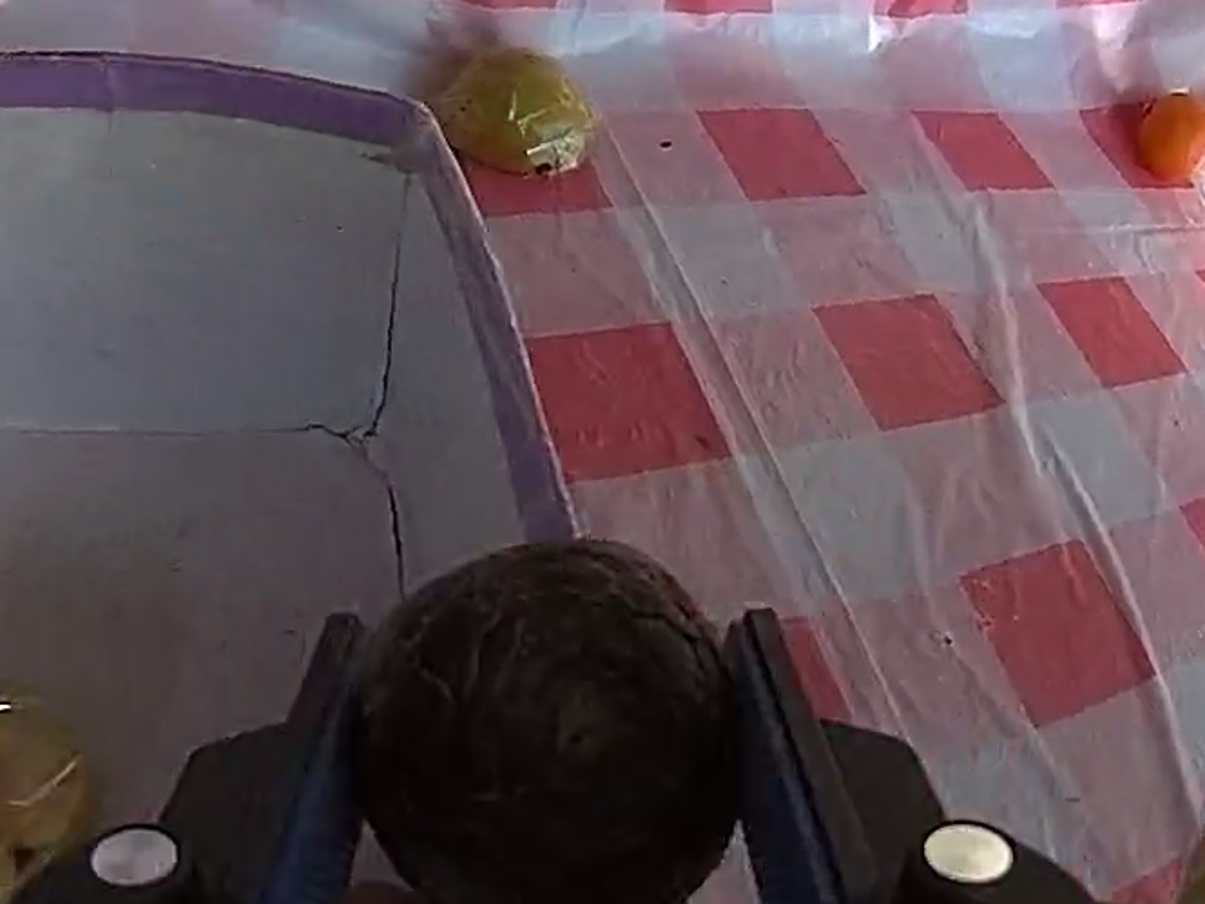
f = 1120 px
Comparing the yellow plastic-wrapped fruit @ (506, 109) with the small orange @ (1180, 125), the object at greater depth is the small orange.
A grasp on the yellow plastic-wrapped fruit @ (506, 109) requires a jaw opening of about 57 millimetres.
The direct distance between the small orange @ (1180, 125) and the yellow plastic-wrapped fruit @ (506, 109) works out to 346 millimetres.
